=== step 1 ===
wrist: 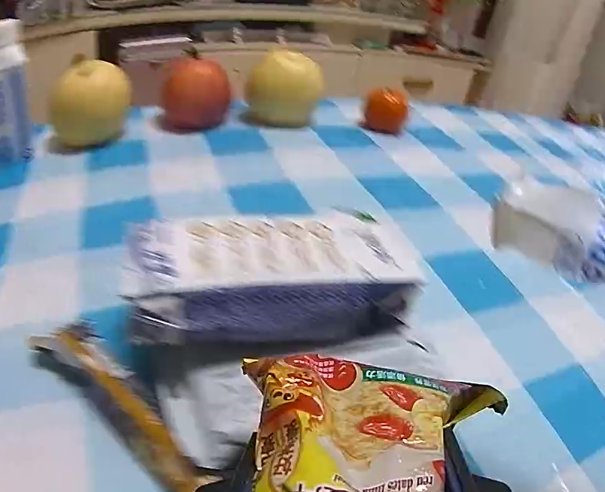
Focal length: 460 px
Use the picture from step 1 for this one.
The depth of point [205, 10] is 122cm.
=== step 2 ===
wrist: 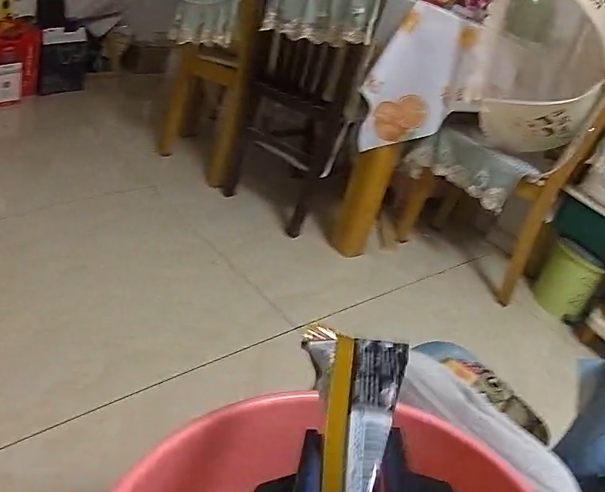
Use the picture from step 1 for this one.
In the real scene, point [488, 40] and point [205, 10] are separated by 124cm, point to point.
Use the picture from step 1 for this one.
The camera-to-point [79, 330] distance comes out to 19cm.
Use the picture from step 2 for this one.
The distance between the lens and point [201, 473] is 18cm.
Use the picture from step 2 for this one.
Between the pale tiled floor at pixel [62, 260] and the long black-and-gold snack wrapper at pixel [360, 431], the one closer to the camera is the long black-and-gold snack wrapper.
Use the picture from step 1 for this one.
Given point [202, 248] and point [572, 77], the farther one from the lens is point [572, 77].
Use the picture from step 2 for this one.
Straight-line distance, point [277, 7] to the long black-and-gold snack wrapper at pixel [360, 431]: 127cm.
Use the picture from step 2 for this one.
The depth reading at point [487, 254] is 167cm.
